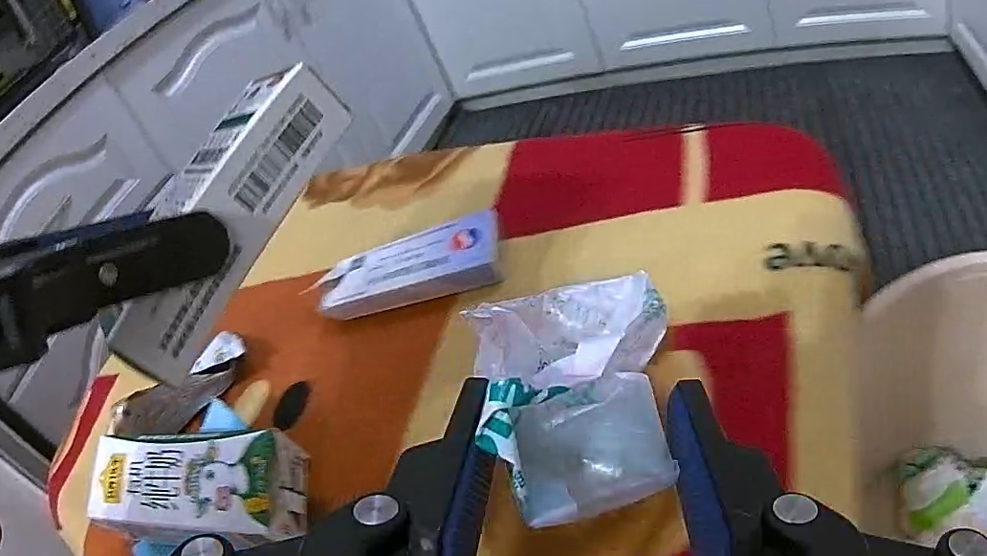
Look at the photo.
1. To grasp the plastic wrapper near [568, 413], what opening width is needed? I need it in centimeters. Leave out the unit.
3.2
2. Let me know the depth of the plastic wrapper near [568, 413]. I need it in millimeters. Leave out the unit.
106
